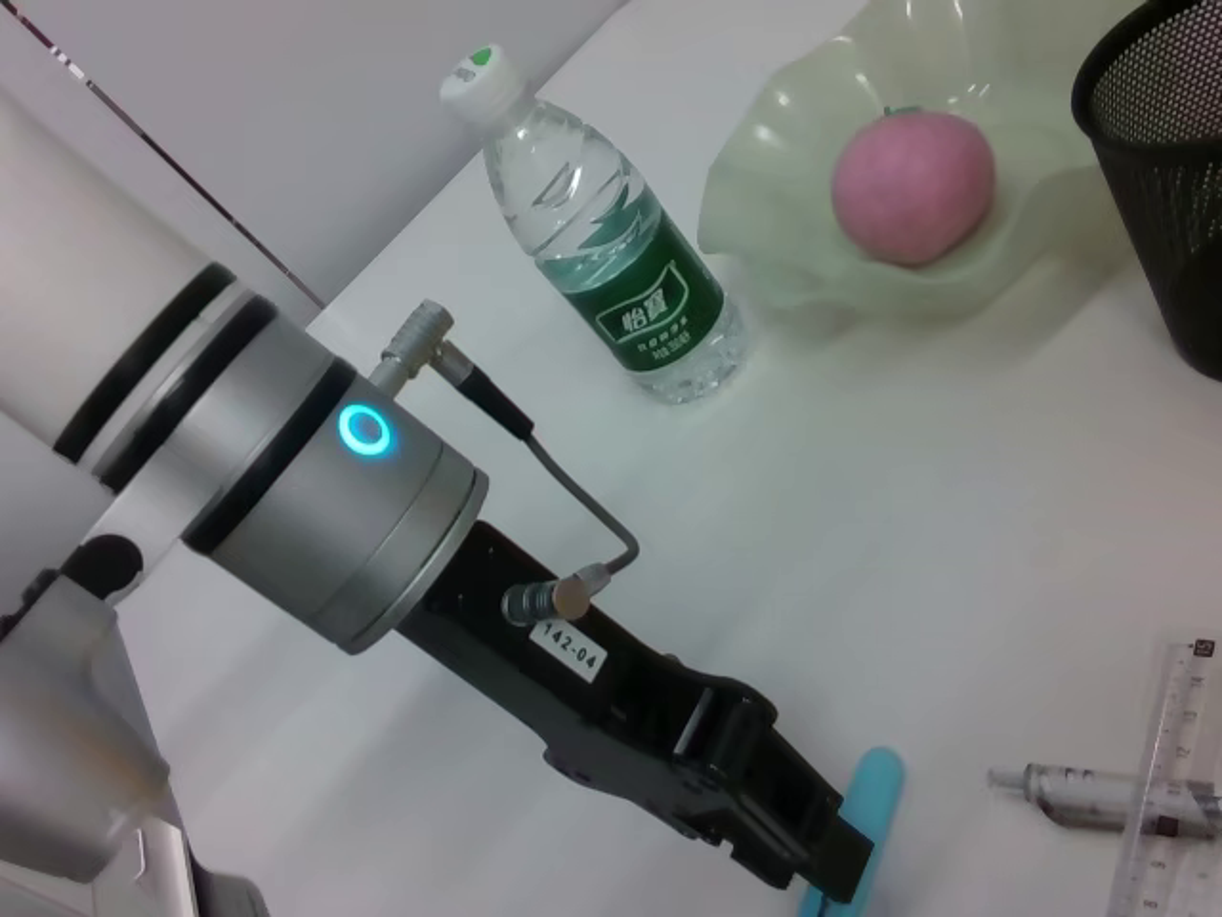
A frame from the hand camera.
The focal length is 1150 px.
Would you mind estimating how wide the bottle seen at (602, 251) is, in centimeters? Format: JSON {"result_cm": 6}
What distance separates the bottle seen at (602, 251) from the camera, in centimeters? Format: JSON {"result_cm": 48}
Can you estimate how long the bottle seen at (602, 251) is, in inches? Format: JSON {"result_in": 7}
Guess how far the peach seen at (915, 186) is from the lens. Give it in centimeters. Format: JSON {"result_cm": 47}
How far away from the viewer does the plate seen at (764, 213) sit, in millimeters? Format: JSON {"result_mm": 540}
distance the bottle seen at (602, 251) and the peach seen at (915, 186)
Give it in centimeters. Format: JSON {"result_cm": 13}
